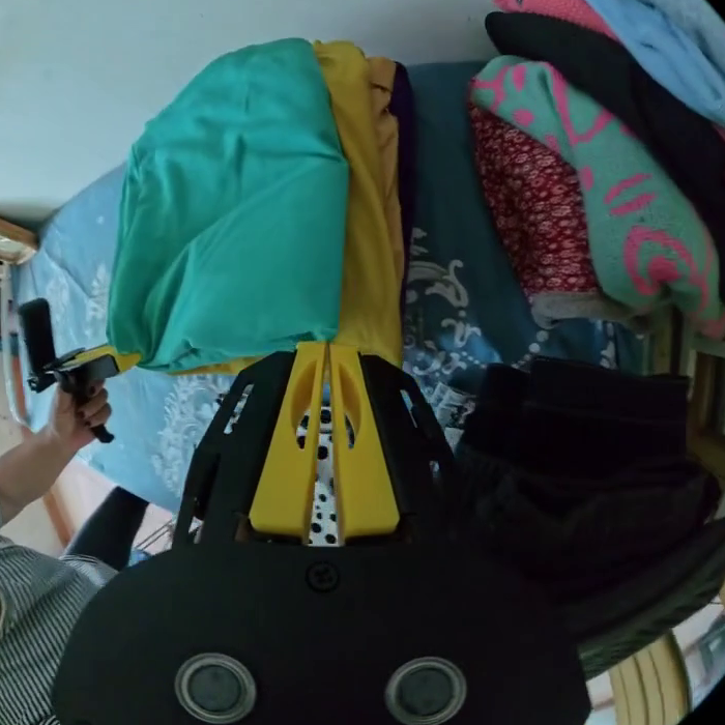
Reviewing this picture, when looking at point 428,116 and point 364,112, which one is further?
point 428,116

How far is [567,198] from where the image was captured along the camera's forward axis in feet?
0.833

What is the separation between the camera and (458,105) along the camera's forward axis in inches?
14.13

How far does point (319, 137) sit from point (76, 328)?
1.081m

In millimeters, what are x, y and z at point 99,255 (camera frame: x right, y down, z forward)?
(-802, -331, 620)

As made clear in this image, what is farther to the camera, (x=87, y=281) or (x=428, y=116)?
(x=87, y=281)

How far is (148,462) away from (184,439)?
0.640ft

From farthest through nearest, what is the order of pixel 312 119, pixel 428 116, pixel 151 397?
pixel 151 397 → pixel 428 116 → pixel 312 119

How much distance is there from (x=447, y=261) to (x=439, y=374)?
0.171 meters

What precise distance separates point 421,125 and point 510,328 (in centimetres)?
35.8

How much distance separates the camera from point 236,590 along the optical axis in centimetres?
4.1

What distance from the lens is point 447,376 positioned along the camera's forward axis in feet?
1.446

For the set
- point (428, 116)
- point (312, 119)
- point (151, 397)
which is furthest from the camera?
point (151, 397)

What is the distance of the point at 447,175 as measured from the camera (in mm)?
391

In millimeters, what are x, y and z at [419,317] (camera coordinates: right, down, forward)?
(88, -68, 436)

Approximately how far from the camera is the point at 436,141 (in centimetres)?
38.3

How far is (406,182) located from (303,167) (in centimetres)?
22.0

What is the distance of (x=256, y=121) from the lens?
0.762ft

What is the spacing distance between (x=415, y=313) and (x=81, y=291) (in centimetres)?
106.9

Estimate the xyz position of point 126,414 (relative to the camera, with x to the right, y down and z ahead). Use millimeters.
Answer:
(-623, 147, 603)

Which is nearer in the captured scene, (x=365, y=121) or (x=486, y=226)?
(x=365, y=121)

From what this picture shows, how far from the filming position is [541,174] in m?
0.268

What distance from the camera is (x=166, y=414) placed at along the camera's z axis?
0.565 m
